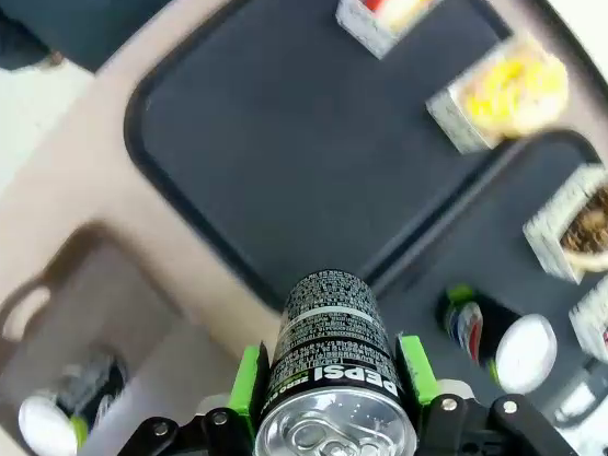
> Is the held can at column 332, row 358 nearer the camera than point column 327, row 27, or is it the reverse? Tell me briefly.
I'd say the held can at column 332, row 358.
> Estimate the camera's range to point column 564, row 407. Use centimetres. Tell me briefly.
Roughly 53.4 cm from the viewpoint.
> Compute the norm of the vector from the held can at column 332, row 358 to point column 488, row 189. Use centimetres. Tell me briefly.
They're about 28.6 cm apart.
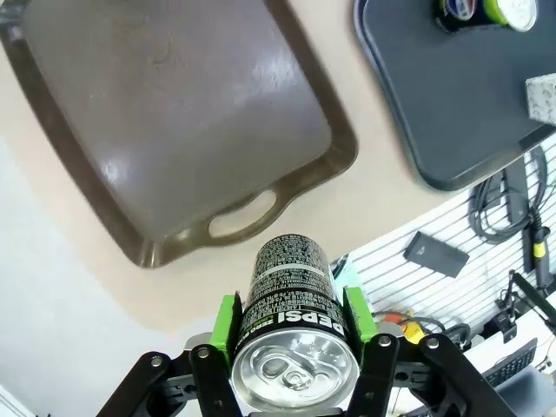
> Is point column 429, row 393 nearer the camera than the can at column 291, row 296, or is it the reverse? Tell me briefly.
I'd say point column 429, row 393.
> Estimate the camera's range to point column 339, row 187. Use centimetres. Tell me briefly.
Roughly 34.4 cm from the viewpoint.
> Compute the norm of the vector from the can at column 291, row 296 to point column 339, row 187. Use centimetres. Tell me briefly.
They're about 23.7 cm apart.
